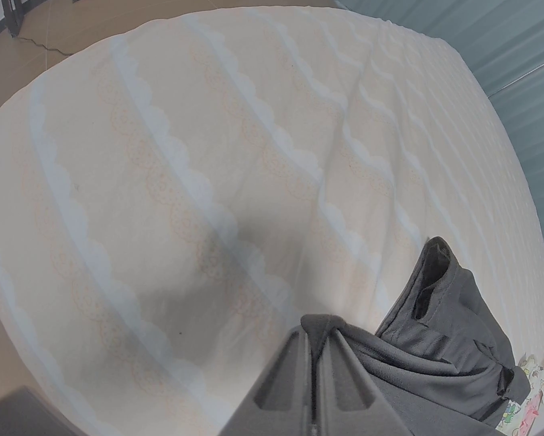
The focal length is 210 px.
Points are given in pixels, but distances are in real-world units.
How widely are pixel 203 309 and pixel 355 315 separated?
109mm

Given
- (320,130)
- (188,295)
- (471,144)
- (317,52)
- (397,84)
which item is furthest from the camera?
(471,144)

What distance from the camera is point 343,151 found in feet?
0.570

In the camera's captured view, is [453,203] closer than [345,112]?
No

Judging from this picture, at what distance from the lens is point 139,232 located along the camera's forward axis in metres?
0.117

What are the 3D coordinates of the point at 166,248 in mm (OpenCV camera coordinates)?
(-64, 18, 120)

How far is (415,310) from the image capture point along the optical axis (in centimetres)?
15.2

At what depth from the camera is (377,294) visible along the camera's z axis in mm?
152

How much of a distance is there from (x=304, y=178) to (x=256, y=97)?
80mm

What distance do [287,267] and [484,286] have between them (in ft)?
1.091

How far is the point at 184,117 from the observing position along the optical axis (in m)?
0.138

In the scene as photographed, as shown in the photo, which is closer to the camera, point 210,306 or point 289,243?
point 210,306

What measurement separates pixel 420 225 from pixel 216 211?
0.198 meters

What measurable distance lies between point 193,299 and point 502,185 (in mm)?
694

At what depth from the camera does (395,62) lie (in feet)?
0.854

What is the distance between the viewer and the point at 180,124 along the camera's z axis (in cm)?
13.7

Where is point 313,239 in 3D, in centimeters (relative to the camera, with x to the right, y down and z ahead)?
(2.9, 1.6, 14.7)

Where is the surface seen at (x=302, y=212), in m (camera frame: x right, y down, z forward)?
(0.022, -0.004, 0.149)

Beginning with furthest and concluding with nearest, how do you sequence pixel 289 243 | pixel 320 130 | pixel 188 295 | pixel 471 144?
pixel 471 144 > pixel 320 130 > pixel 289 243 > pixel 188 295

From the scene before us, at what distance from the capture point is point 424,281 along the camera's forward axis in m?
0.160

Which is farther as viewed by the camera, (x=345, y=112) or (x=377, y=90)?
(x=377, y=90)

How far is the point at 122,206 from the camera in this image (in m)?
0.117

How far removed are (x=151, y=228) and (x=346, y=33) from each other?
34.1 cm
